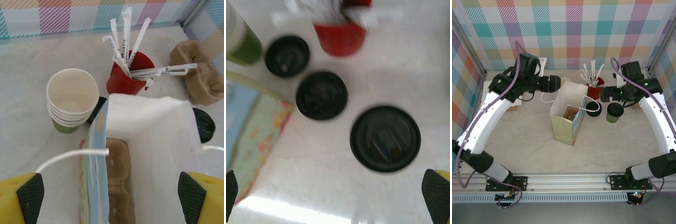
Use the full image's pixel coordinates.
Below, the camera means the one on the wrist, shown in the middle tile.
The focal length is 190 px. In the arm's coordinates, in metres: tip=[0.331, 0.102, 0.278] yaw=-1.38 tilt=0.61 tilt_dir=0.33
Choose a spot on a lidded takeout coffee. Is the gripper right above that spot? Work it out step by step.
Lidded takeout coffee: at (385, 138)
Where the gripper would land: (342, 148)
Gap right in the picture ≈ 0.055 m
Gap up in the picture ≈ 0.018 m
Picture right, in the arm's axes = (cos(yaw), sin(yaw)) = (cos(-1.38), sin(-1.38)) = (0.190, -0.982)
Picture up, in the arm's axes = (-sin(yaw), cos(yaw)) = (0.982, 0.190)
Move = gap right · picture right + gap up · picture up = 0.055 · (0.190, -0.982) + 0.018 · (0.982, 0.190) = (0.028, -0.051) m
Goal = tip + move = (0.331, 0.102) + (0.028, -0.051) = (0.359, 0.051) m
Length of the move = √(0.028² + (-0.051)²) = 0.058 m
Lined up (within 0.02 m)? 0.058 ≥ 0.02, so no
